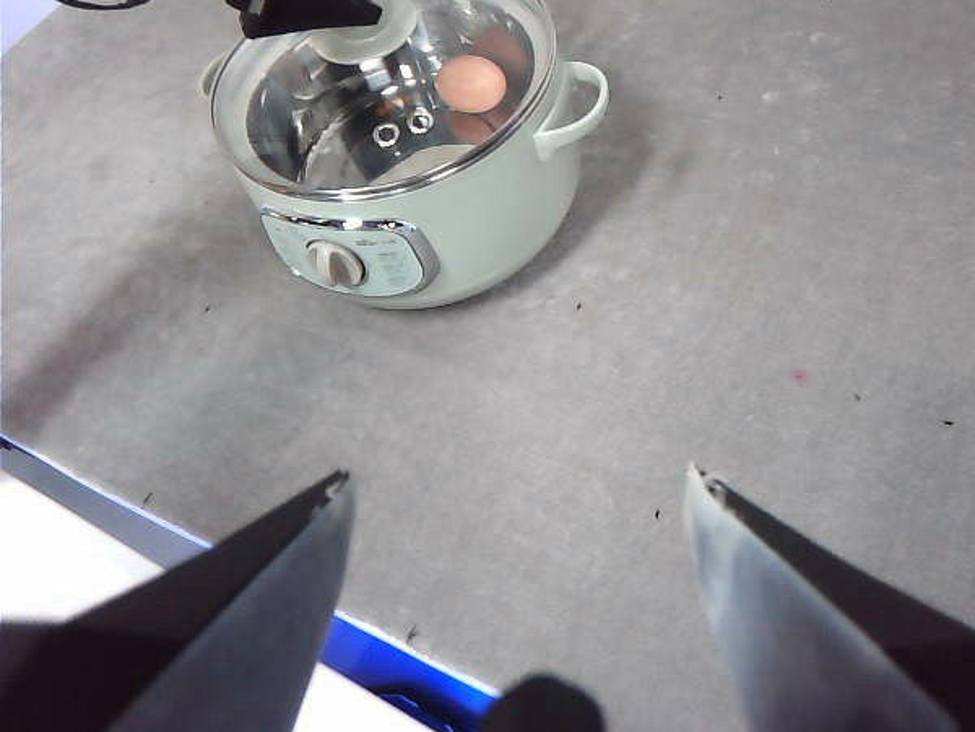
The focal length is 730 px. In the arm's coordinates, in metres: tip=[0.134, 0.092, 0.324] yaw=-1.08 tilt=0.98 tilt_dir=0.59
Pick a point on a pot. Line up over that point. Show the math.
Pot: at (439, 220)
Spot straight below the gripper: (608, 725)
Offset right in the picture ≈ -0.087 m
Offset up in the picture ≈ 0.268 m
Picture right, in the arm's axes = (cos(yaw), sin(yaw)) = (cos(-1.08), sin(-1.08)) = (0.471, -0.882)
Picture up, in the arm's axes = (-sin(yaw), cos(yaw)) = (0.882, 0.471)
Move = offset right * picture right + offset up * picture up = -0.087 * (0.471, -0.882) + 0.268 * (0.882, 0.471) = (0.195, 0.203) m
Goal = tip + move = (0.134, 0.092) + (0.195, 0.203) = (0.329, 0.295) m
Distance to move = sqrt(0.195^2 + 0.203^2) = 0.281 m
Lined up before moving (within 0.02 m)? 0.281 >= 0.02, so no
